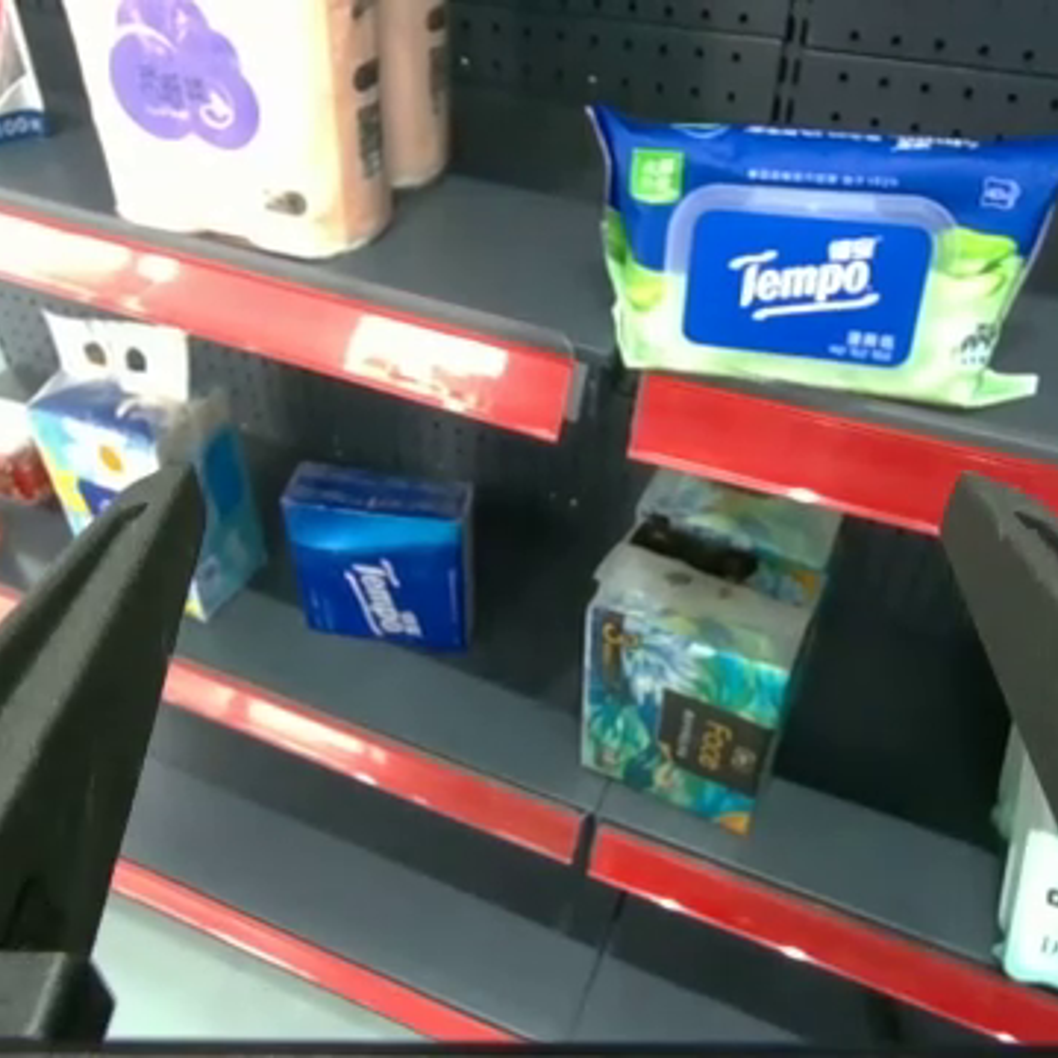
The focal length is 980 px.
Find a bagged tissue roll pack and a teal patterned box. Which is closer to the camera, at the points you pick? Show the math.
Bagged tissue roll pack: pixel (818, 251), depth: about 39.5 cm
Teal patterned box: pixel (695, 642), depth: about 59.1 cm
Compare the depths: 39.5 < 59.1
Closer to the camera: bagged tissue roll pack
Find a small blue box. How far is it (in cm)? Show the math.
Pixel: (374, 524)
Edges: (291, 544), (469, 569)
Size in pixels = sqrt((469 - 291)^2 + (569 - 544)^2) = 180 px
True size: about 14.1 cm
Distance from the camera = focal length * true size / size in pixels = 980 * 14.1 / 180 = 76.8 cm
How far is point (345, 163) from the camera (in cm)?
47.5
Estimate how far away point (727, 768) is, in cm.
65.4
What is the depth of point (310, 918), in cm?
101.7
